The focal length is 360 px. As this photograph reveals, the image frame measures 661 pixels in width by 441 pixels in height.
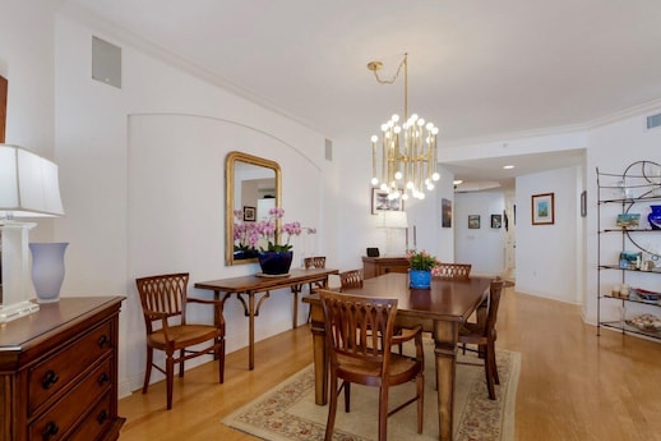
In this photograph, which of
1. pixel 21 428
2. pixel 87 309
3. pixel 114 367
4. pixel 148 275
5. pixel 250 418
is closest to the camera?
pixel 21 428

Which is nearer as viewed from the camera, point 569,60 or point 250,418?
point 250,418

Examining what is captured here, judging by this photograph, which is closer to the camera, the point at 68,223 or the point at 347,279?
the point at 68,223

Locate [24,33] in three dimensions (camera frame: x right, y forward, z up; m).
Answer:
(-1.77, 2.03, 1.07)

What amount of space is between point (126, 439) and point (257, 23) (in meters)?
2.90

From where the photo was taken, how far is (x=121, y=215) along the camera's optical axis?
2.68m

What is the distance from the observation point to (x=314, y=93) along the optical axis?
3955 mm

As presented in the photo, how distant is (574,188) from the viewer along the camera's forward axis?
6506 mm

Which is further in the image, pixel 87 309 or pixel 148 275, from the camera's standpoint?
pixel 148 275

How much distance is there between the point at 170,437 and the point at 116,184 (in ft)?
5.96

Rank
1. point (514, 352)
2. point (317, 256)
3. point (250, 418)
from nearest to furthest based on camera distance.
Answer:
point (250, 418)
point (514, 352)
point (317, 256)

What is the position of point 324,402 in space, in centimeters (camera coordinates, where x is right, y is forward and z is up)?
(-5, 257, -134)

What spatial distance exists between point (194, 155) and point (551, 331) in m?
4.74

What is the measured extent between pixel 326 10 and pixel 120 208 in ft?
6.80

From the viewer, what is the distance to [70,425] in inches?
56.1

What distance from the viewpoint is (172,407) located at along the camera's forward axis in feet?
8.09

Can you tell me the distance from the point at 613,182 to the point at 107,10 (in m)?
5.74

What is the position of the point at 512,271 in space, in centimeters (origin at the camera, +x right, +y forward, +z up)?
(505, 1015, -145)

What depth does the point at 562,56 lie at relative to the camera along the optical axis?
125 inches

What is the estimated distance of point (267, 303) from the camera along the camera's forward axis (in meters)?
4.23

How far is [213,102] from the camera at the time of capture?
3.53 metres

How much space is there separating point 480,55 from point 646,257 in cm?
329

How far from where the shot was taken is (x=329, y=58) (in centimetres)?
314
